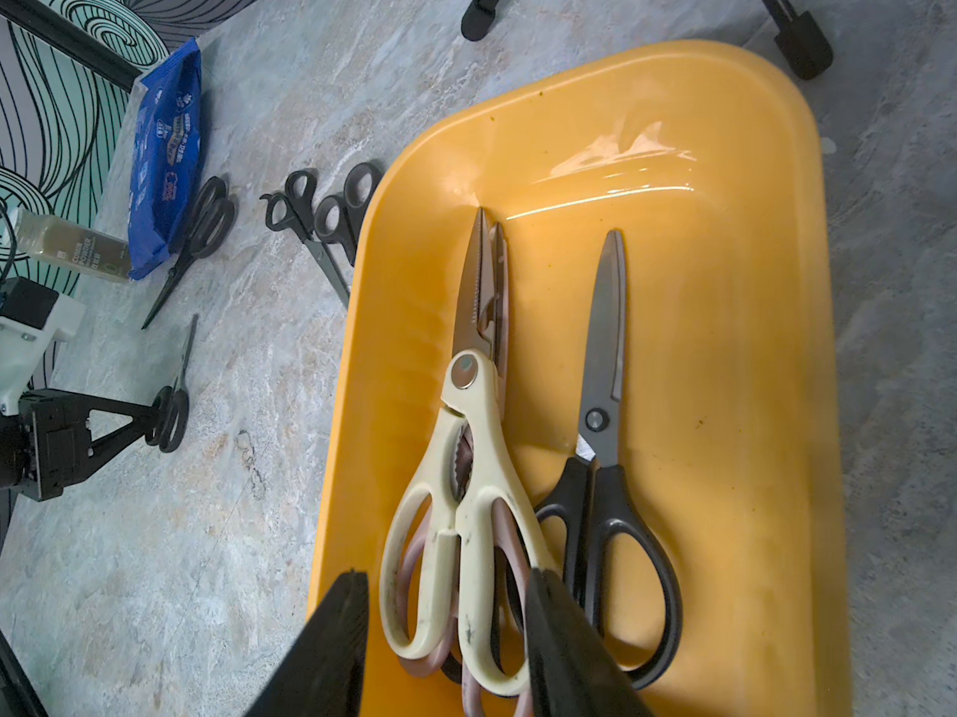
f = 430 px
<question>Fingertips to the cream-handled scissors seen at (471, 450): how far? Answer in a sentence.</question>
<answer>The cream-handled scissors seen at (471, 450) are 93 mm away.</answer>
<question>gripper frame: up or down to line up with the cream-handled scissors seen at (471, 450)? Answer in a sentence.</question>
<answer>In the tool frame, the vertical direction toward the cream-handled scissors seen at (471, 450) is down.</answer>
